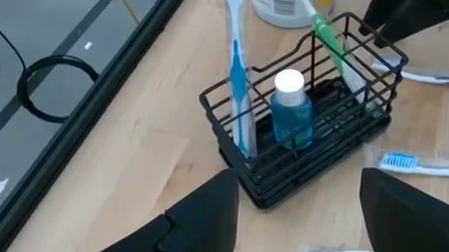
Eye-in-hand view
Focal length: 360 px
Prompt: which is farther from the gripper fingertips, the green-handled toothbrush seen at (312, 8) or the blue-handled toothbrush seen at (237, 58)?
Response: green-handled toothbrush

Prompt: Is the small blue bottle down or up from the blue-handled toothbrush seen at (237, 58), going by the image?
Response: down

